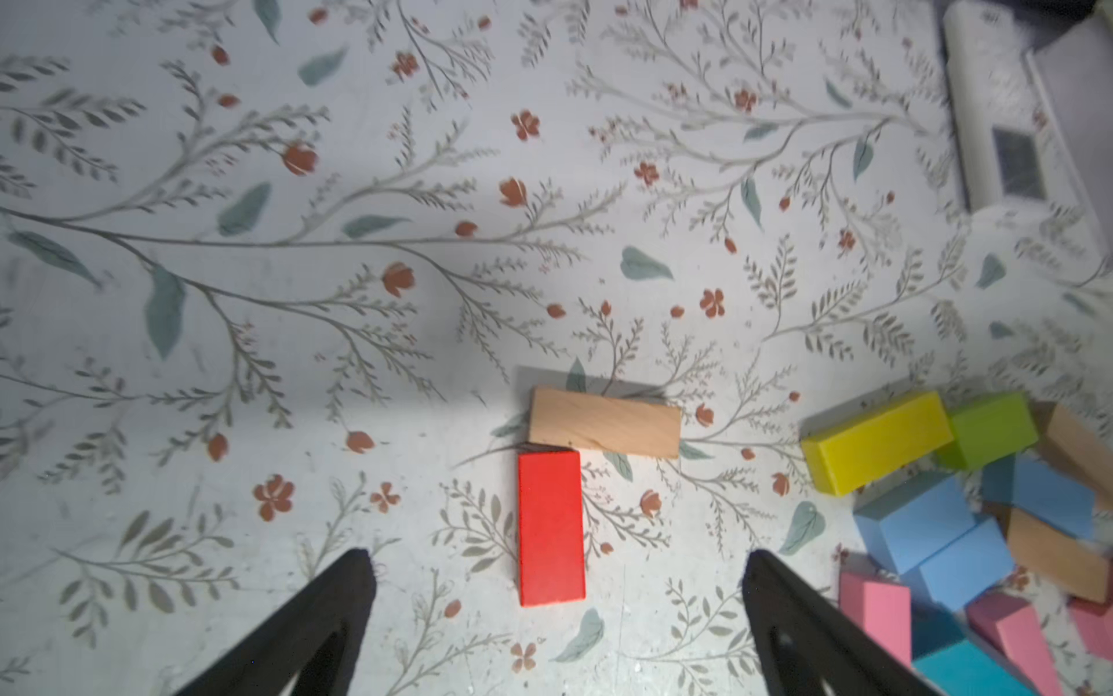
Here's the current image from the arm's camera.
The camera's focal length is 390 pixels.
> Give the depth of the tan block at 604,430 relative to the camera. Measure in inches. No need to be exact.
The camera is 7 inches from the tan block at 604,430.
> If you measured the tan block at 604,430 with a tape, what would you get along its longest side? Measure in inches. No need to be exact.
It comes to about 3 inches.
> Checking: how far is the red block at 551,526 from my camera right now? Measure in inches. No need to be exact.
I'd say 7 inches.
